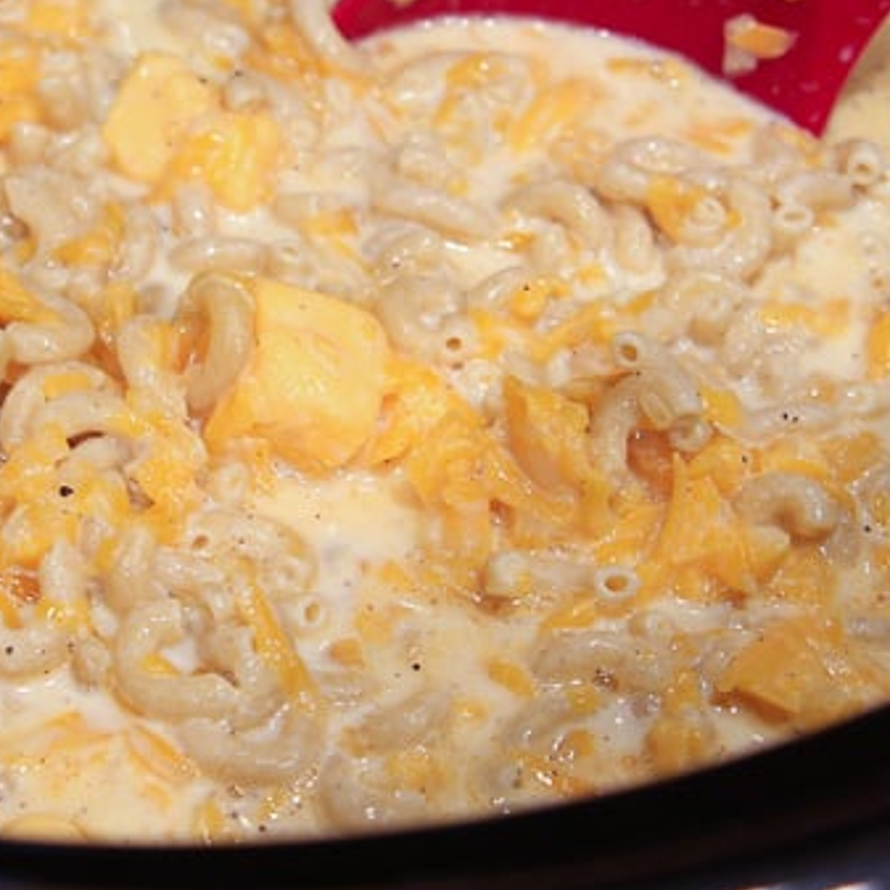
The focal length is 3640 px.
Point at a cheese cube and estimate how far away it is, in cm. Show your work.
Location: (305, 378)
Edge pixels: (278, 455), (334, 297)
Apparent size = sqrt((334 - 278)^2 + (455 - 297)^2) = 168 px
Physical size: about 2.1 cm
Distance = focal length * physical size / apparent size = 3640 * 2.1 / 168 = 45.5 cm
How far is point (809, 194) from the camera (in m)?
0.50
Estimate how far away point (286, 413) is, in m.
0.46
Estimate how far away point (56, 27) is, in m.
0.52
